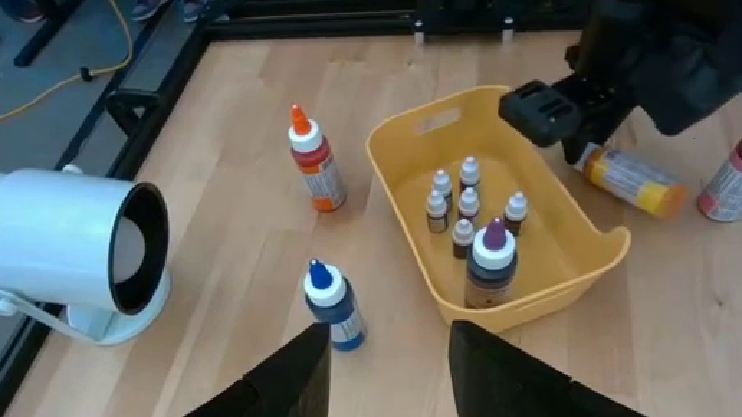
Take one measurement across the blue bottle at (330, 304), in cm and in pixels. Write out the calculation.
Actual size: about 3.2 cm
Endpoints: (311, 311), (353, 297)
Size in the image = sqrt((353 - 311)^2 + (311 - 297)^2) = 44 px
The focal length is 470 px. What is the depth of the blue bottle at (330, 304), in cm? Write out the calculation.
Depth = focal length * actual size / size in the image = 470 * 3.2 / 44 = 34.2 cm
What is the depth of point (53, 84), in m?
2.334
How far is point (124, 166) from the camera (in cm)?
54.4
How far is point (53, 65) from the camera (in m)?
2.428
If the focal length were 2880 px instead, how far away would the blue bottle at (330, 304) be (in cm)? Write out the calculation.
Depth = focal length * actual size / size in the image = 2880 * 3.2 / 44 = 209.5 cm
